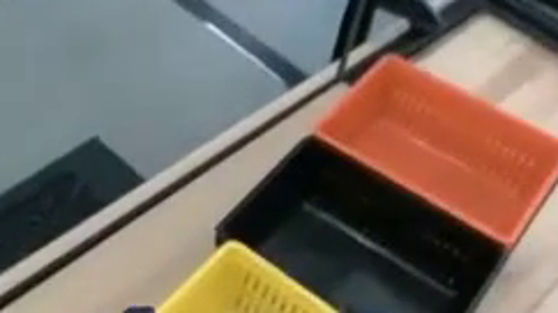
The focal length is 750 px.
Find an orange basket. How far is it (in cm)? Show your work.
Position in the image: (473, 157)
Opposite edges: (353, 89), (542, 199)
Span in the image = sqrt((542 - 353)^2 + (199 - 89)^2) = 219 px
True span ≈ 16.1 cm
Distance = focal length * true span / span in the image = 750 * 16.1 / 219 = 55.1 cm
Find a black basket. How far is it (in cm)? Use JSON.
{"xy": [370, 247], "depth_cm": 55.1}
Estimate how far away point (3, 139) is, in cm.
180.6
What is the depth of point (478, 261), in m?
0.502
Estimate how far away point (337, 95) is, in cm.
68.6
